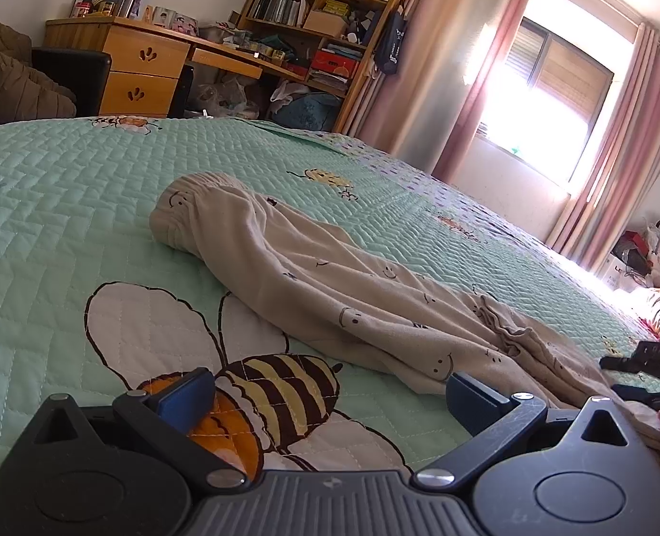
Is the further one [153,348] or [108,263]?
[108,263]

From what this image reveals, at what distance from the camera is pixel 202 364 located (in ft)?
0.471

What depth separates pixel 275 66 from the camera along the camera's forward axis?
1729 mm

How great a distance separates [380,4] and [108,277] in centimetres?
228.8

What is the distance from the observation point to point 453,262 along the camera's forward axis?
0.438 meters

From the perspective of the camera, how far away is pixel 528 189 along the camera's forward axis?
2165 mm

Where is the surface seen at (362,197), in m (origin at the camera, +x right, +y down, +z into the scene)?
(0.049, -0.109, 0.542)

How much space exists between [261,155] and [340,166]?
0.734ft

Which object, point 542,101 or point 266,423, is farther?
point 542,101

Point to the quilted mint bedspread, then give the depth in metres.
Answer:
[40,228], 0.163 metres

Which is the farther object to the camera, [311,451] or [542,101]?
[542,101]

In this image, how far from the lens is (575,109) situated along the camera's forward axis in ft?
7.720

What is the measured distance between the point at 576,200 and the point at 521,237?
133.1cm

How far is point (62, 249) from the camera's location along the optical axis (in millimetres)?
159

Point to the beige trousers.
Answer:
(327,285)

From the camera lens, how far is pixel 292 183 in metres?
0.463

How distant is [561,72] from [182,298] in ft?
11.463

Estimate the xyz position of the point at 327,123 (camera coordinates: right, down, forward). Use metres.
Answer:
(-0.015, -0.883, 2.075)

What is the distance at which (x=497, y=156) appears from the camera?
217.7cm
